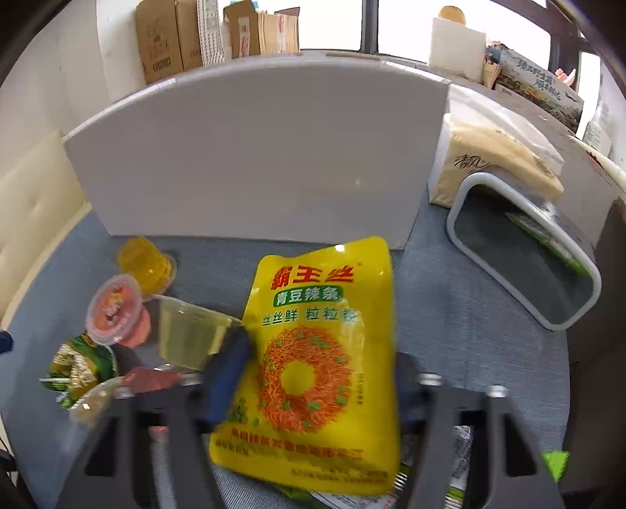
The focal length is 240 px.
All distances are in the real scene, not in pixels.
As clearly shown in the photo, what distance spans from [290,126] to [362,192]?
0.056 metres

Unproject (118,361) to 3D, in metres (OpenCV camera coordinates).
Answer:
(-0.126, 0.060, 0.113)

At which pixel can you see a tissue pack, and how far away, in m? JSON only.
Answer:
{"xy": [497, 164], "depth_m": 0.137}

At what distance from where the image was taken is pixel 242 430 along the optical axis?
8.2cm

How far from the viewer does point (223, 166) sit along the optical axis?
127 mm

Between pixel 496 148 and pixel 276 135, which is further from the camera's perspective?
pixel 496 148

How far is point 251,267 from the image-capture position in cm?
16.0

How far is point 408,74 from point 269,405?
0.157 m

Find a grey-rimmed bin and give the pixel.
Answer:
(528,258)

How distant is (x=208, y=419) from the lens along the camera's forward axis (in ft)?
0.197

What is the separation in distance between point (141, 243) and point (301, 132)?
0.418 ft

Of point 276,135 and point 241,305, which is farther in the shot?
point 241,305

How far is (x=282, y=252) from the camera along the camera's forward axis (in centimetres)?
16.7

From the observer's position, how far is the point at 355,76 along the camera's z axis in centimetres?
8.0

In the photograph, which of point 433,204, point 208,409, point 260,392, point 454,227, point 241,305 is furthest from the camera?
point 433,204

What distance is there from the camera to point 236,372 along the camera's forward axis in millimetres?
87

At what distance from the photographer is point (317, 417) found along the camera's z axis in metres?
0.079

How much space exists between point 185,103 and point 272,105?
0.049 metres

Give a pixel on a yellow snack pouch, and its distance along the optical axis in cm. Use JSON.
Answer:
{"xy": [313, 352], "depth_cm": 9.5}

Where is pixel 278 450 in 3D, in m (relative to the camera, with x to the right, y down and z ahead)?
(-0.012, 0.071, 0.075)
